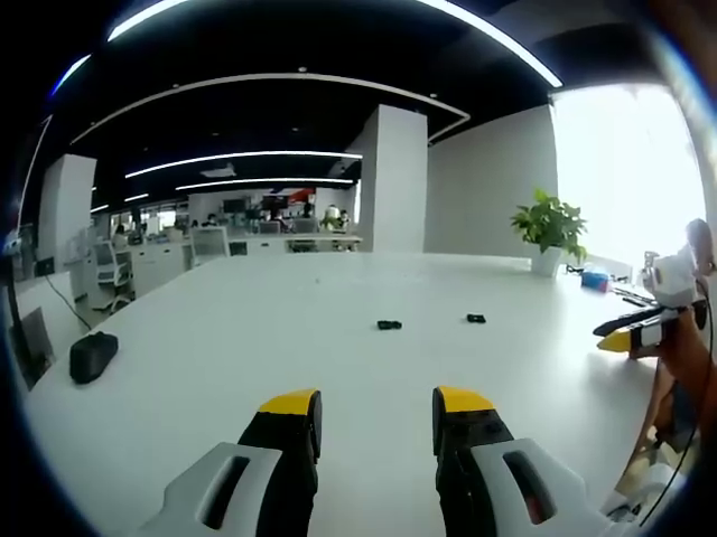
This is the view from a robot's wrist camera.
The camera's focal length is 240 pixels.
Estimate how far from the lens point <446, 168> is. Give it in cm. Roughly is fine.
300 cm
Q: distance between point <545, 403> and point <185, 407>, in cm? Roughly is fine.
30 cm
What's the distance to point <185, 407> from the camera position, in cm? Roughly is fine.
13 cm
